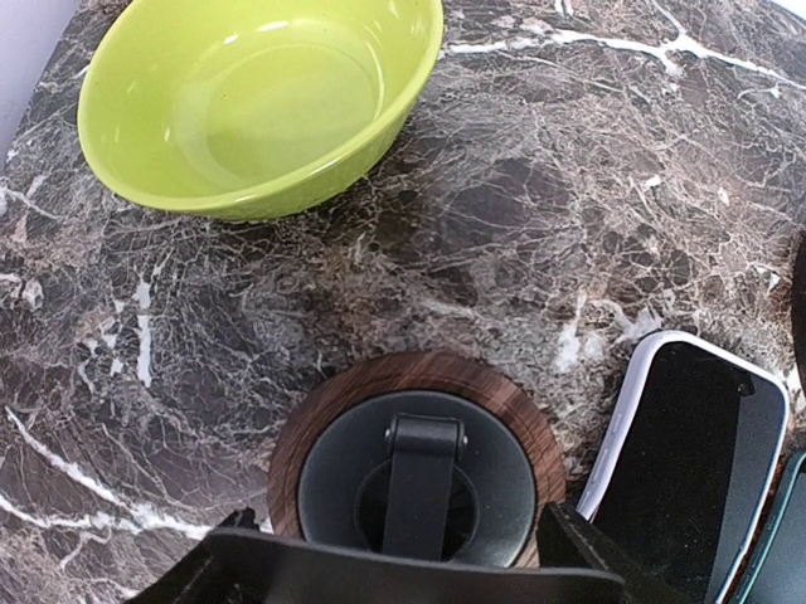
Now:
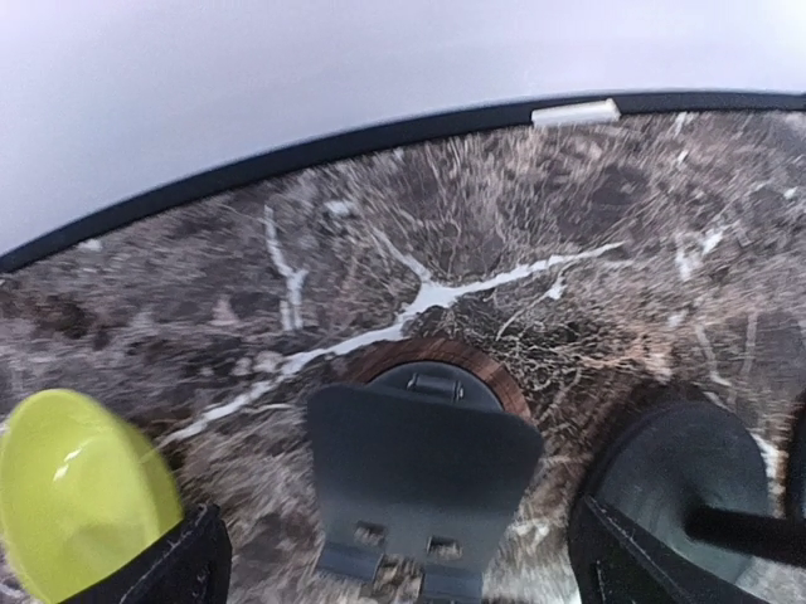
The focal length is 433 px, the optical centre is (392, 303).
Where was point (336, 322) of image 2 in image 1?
[608, 24]
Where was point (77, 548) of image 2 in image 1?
[183, 153]
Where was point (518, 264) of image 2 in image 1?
[748, 60]
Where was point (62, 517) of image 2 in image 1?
[179, 113]
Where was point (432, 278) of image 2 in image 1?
[687, 34]
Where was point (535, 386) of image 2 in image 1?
[766, 147]
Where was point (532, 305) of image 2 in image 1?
[760, 90]
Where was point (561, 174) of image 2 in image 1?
[772, 27]
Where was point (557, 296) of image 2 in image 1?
[776, 96]
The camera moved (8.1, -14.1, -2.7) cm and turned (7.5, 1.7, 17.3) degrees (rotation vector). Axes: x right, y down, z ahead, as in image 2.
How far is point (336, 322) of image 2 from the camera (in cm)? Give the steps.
Match in image 1: (608, 24)
Lens distortion: too large to triangulate
Depth ≈ 20.1 cm
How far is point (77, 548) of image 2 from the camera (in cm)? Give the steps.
Match in image 1: (183, 153)
Lens distortion: too large to triangulate
Depth ≈ 16.1 cm
